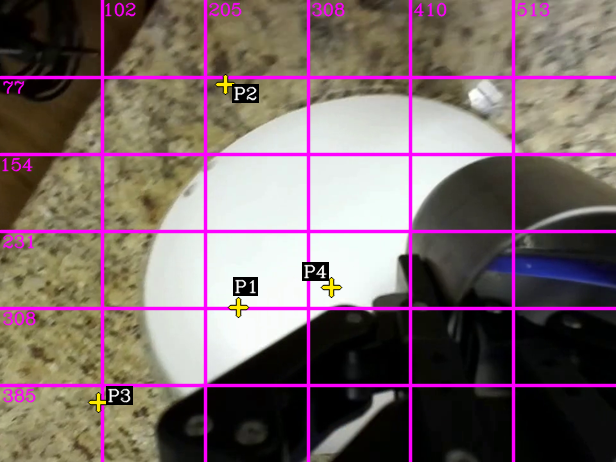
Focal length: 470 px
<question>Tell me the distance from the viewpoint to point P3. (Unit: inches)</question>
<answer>20.1 inches.</answer>
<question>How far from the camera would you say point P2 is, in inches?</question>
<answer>14.3 inches.</answer>
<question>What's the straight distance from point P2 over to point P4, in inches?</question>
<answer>7.9 inches.</answer>
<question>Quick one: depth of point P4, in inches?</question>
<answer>17.4 inches.</answer>
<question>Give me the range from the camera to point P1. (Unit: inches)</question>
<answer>18.4 inches.</answer>
